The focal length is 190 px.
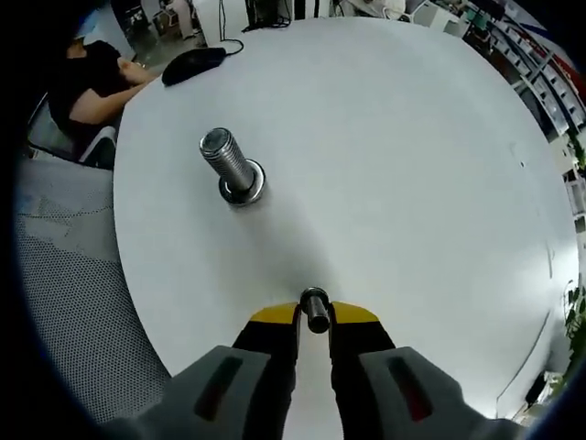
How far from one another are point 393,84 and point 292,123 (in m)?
0.161

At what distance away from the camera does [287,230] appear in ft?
0.482

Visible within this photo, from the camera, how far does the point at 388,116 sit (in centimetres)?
17.6

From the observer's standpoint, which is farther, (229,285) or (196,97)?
(196,97)

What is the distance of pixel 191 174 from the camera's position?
6.21 inches

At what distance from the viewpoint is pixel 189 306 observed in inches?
5.16

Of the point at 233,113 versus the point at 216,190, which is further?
the point at 233,113

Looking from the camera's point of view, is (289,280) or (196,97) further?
(196,97)

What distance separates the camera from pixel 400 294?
0.136m

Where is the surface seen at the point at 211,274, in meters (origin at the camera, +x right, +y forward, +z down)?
(-0.074, 0.138, 0.046)

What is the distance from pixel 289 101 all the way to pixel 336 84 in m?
0.064

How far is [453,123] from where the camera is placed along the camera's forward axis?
7.19 inches

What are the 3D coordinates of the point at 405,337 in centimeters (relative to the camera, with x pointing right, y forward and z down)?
(8.9, 12.6, 10.4)

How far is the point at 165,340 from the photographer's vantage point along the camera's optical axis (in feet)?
0.396

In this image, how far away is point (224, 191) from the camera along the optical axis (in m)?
0.138

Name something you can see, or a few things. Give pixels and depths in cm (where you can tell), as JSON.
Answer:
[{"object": "threaded steel stud", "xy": [231, 165], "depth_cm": 9.5}, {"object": "metal bolt", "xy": [315, 307]}, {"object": "mouse", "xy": [192, 64]}, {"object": "white table", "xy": [394, 165], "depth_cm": 16.2}]

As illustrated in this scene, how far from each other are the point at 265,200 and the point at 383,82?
22.0 centimetres

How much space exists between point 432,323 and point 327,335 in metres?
0.102
